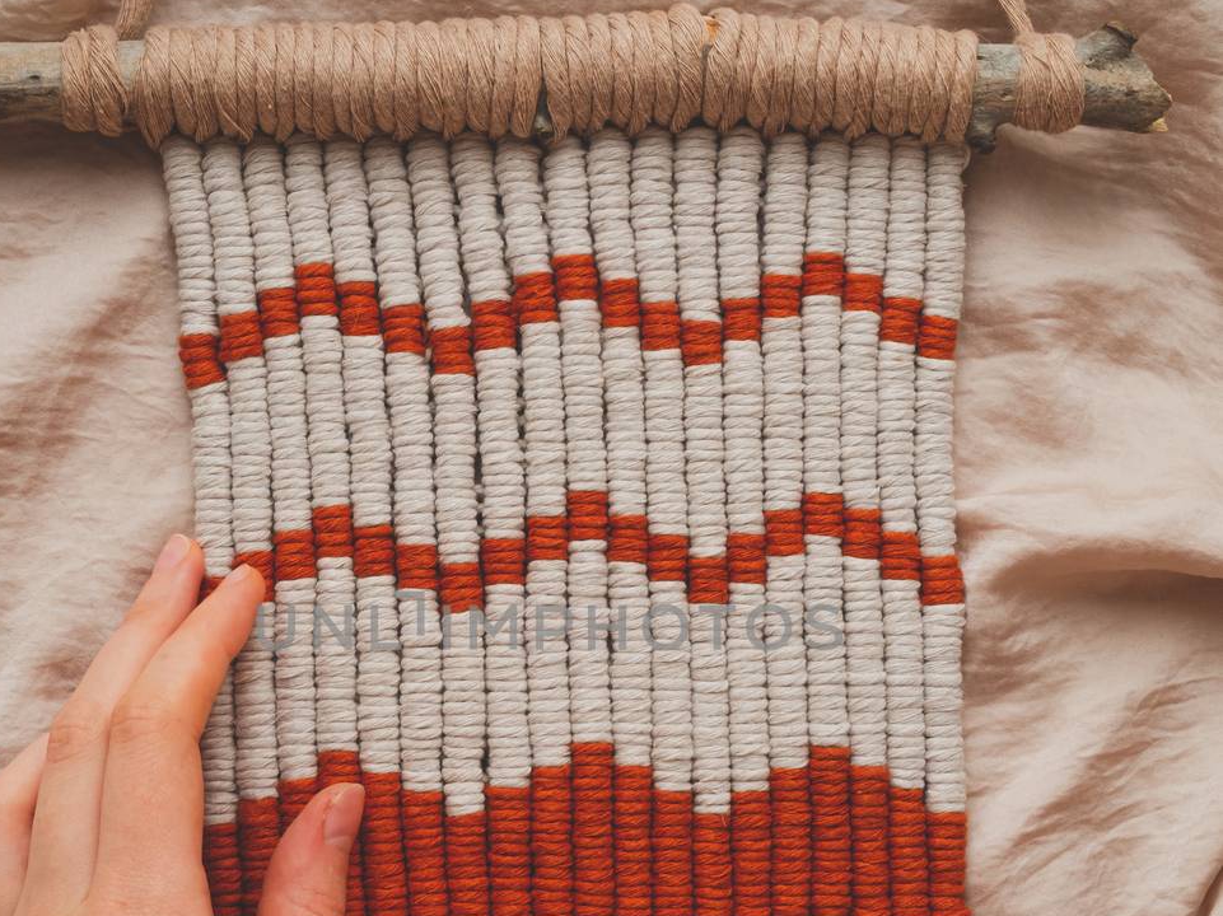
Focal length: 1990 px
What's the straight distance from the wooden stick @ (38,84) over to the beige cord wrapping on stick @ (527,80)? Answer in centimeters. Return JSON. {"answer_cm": 10.5}
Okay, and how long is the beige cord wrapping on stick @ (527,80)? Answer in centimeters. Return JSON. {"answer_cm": 19.5}
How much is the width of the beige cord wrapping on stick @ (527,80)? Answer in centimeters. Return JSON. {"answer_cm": 2.5}
